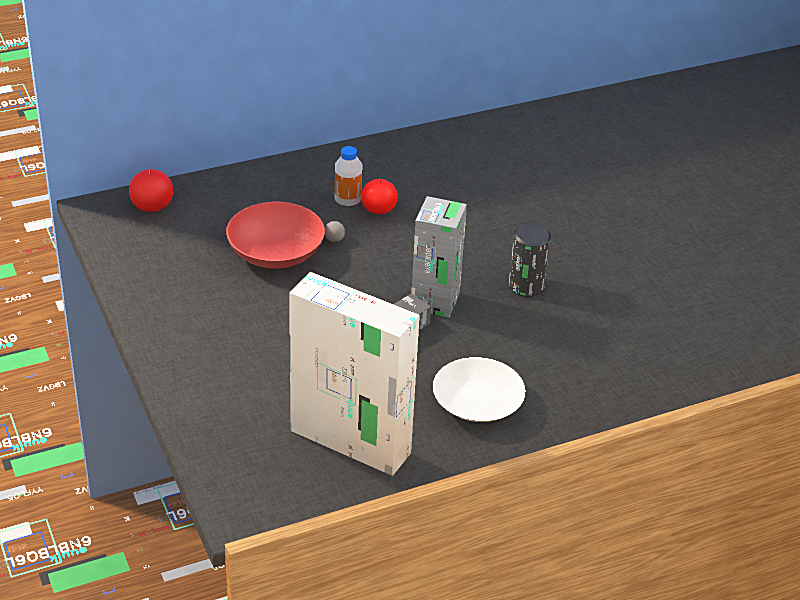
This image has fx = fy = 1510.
How far away from the viewer does the bottle at pixel (348, 177) sit?
About 2.90 metres.
Depth estimate for the box at pixel (439, 254), please.
The box at pixel (439, 254) sits about 2.61 metres away.
What is the Euclidean distance between the can at pixel (529, 260) and the surface at (348, 419)?
Estimated: 0.52 metres.
If you measured straight from the bottle at pixel (348, 177) to the ball at pixel (334, 231) with a ruler, what would you get?
That's roughly 0.13 metres.
What is the distance between the camera and the ball at pixel (334, 231)?
I'd say 2.82 metres.
